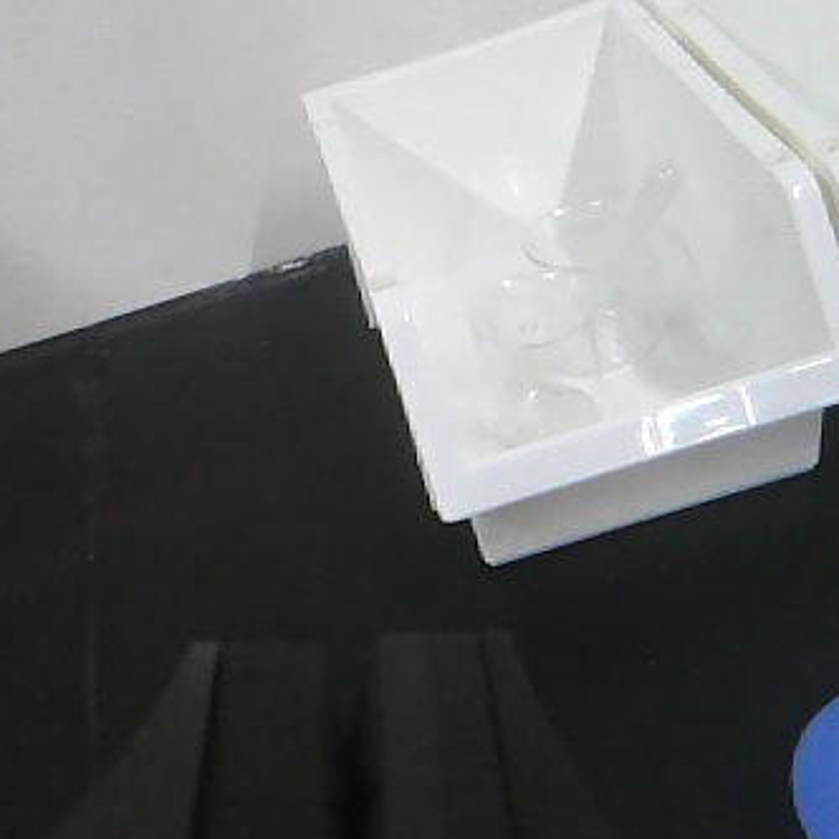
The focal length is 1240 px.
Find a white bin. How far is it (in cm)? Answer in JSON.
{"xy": [453, 147], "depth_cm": 59.3}
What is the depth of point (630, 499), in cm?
46.0
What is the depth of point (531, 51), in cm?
57.5
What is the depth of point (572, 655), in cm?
43.7
